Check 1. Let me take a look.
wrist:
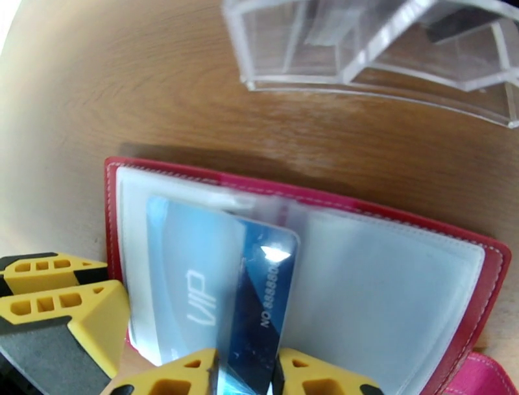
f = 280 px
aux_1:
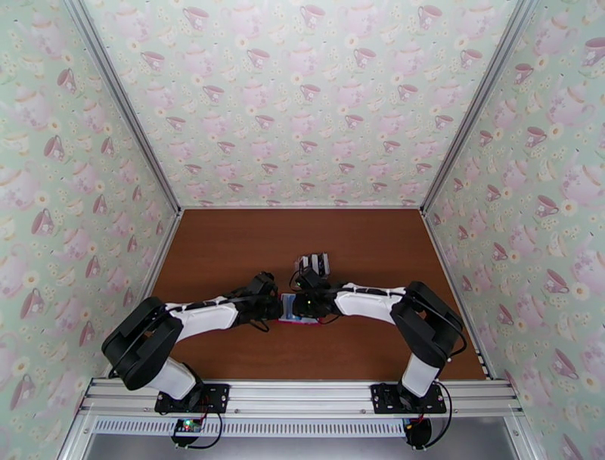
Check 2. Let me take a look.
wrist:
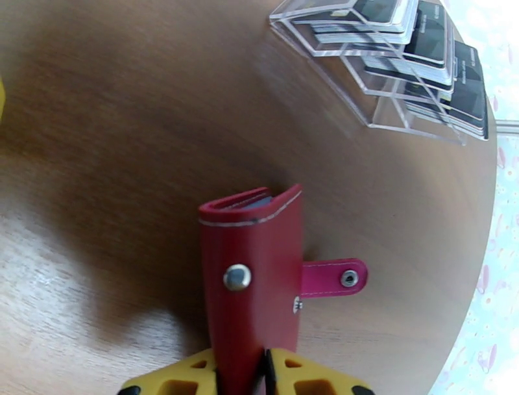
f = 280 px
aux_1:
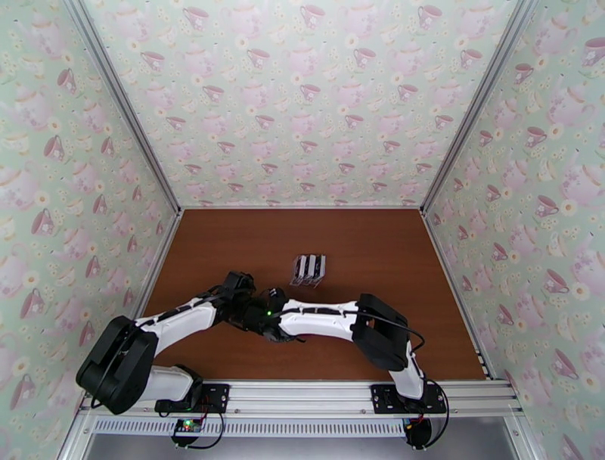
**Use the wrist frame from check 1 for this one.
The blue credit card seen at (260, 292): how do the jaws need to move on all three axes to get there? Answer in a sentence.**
The arm brings its fingertips to the blue credit card seen at (260, 292) by translating the gripper 0.001 metres to the left, 0.027 metres up and 0.003 metres forward.

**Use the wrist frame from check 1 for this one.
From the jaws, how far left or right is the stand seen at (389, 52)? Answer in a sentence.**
The left/right gap between the gripper fingers and the stand seen at (389, 52) measures 0.039 metres to the right.

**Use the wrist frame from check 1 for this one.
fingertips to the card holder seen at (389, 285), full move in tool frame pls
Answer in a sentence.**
My fingers reach the card holder seen at (389, 285) once I move 0.039 metres to the right, 0.031 metres up and 0.001 metres back.

